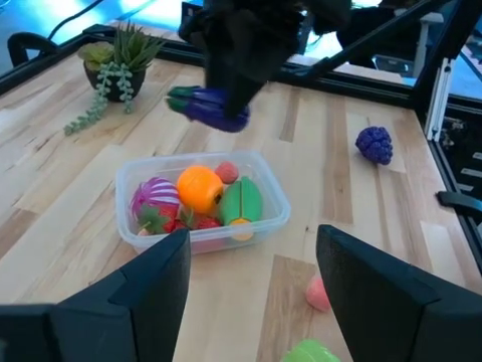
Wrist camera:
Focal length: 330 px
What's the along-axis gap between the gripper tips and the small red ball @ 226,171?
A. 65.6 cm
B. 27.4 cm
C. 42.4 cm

B

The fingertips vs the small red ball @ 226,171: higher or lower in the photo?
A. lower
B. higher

A

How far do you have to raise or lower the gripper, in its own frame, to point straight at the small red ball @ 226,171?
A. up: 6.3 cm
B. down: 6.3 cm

B

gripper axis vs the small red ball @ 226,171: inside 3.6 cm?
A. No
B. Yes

A

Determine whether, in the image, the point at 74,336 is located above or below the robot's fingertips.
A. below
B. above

A

